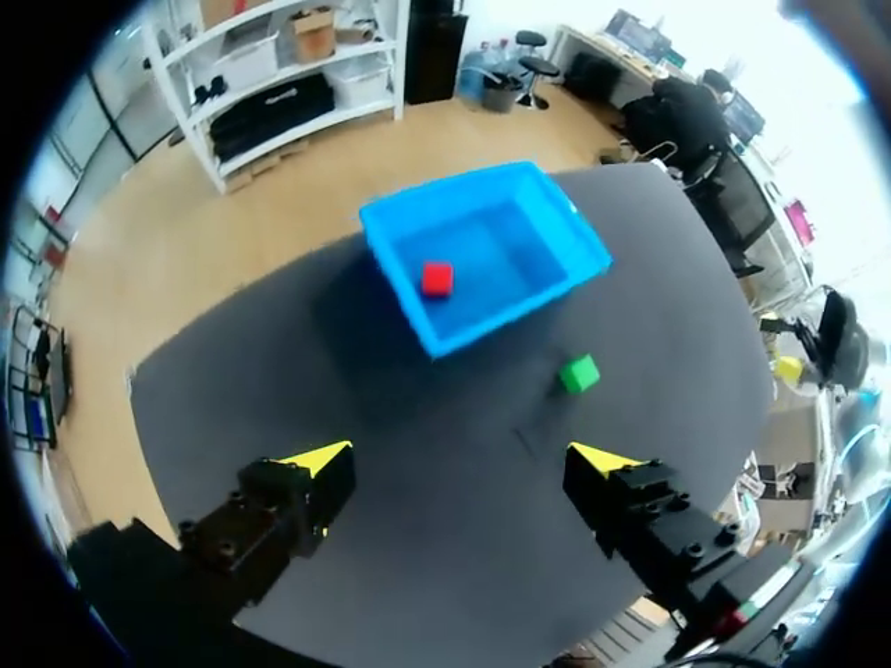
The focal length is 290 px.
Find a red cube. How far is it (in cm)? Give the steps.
Pixel: (437, 280)
Edges: (437, 262), (437, 297)
Size in the image = 297 - 262 = 35 px
Actual size ≈ 3.7 cm
Distance = focal length × actual size / size in the image = 290 × 3.7 / 35 = 30.7 cm
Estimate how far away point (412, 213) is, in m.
0.30
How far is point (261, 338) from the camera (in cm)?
28.1
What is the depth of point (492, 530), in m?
0.26
